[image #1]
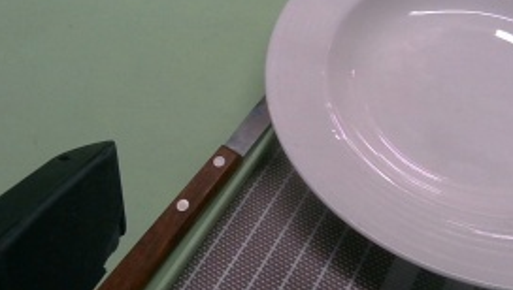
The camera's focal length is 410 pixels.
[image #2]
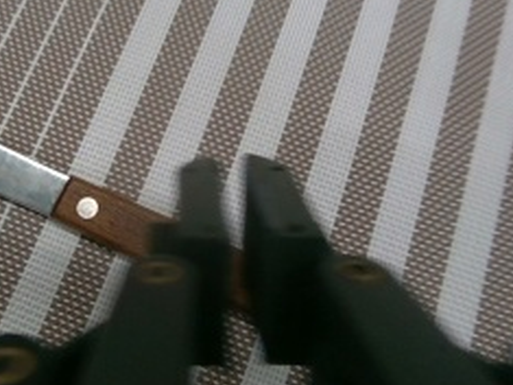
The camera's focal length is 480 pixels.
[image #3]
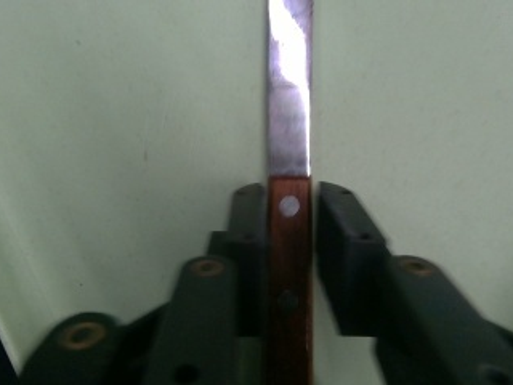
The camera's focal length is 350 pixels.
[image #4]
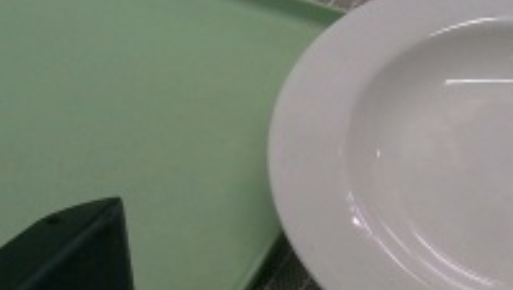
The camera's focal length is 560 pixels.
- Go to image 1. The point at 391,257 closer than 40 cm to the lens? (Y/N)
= Y
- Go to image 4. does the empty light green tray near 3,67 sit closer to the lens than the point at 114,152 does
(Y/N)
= N
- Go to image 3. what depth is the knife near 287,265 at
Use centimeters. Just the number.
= 9.1
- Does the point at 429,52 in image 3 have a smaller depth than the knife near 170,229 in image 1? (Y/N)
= Y
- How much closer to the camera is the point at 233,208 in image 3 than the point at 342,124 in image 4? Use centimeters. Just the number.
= 14.8
